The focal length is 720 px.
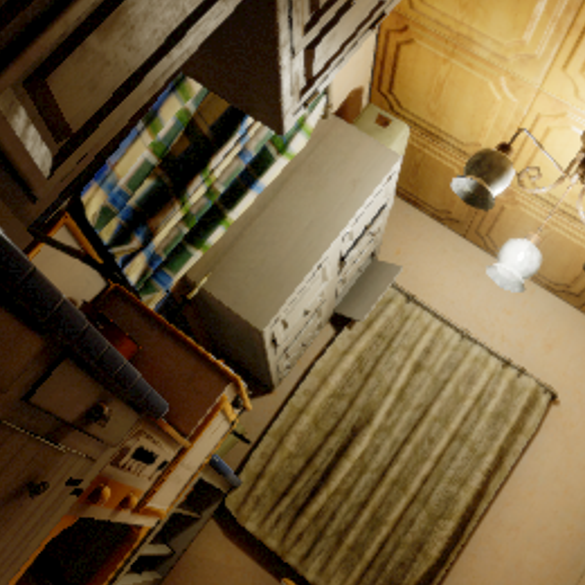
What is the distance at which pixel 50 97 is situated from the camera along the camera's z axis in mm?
1000

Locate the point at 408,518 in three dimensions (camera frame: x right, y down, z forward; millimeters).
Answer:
(640, 1272, 4186)

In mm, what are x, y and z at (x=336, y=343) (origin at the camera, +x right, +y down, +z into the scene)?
(256, 305, 4492)

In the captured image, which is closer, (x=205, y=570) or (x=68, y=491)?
(x=68, y=491)

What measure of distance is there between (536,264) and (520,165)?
65cm

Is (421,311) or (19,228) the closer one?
(19,228)

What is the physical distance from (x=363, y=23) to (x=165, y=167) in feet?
2.82

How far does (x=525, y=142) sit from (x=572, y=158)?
24cm

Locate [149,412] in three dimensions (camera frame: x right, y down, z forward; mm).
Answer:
(-354, 291, 1753)

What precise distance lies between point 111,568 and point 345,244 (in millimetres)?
1803

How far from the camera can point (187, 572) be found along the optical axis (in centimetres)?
418

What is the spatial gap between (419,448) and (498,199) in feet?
4.98

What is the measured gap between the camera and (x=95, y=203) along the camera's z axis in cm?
216

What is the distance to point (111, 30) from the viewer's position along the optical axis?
3.34 feet

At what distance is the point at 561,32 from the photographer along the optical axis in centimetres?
292

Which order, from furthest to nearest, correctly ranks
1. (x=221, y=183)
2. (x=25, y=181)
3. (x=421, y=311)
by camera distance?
(x=421, y=311) > (x=221, y=183) > (x=25, y=181)

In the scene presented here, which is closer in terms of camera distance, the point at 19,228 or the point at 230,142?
the point at 19,228

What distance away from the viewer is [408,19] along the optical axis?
3405 mm

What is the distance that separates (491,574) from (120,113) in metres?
3.77

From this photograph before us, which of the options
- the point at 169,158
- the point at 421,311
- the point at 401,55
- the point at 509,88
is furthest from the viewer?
the point at 421,311

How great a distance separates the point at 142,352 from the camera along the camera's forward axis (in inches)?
102

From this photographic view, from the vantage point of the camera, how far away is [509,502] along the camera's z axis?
4.28 metres

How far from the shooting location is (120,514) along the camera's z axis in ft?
7.65
